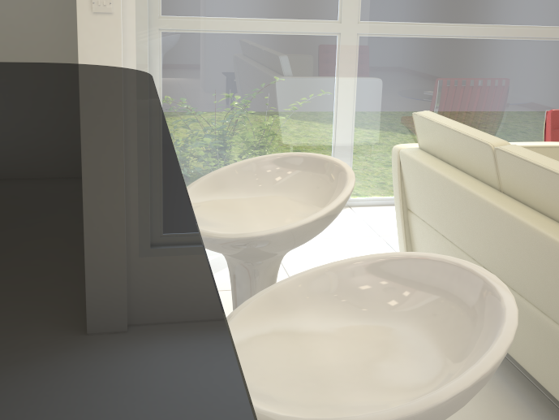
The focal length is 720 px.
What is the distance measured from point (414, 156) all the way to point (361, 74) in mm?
1725

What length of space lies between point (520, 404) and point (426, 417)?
1.98m

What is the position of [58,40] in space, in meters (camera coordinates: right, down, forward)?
(-2.53, -1.94, 8.13)

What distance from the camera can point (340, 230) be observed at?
14.9 feet

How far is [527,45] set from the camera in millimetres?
4975

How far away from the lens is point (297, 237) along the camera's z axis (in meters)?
1.58

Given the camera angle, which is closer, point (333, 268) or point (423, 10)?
point (333, 268)

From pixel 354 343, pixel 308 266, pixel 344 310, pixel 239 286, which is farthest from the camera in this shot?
pixel 308 266

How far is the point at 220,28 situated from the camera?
4504 mm

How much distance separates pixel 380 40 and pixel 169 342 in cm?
455

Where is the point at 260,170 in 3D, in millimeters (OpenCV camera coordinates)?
(-50, -107, 1931)

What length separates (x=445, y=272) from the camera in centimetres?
116

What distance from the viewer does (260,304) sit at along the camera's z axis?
1.20 metres

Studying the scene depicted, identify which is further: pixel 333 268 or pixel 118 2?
pixel 118 2

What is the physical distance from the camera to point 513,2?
191 inches

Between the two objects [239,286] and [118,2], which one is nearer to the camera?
[239,286]

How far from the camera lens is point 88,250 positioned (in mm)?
573

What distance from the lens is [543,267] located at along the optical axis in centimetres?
225

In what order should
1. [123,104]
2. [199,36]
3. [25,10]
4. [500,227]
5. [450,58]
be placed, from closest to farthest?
[123,104] → [500,227] → [199,36] → [450,58] → [25,10]

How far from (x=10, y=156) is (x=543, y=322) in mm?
1934

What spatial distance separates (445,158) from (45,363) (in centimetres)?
282

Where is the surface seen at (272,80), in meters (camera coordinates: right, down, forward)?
(-0.05, -0.85, 4.68)

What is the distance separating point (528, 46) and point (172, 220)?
4.84 meters
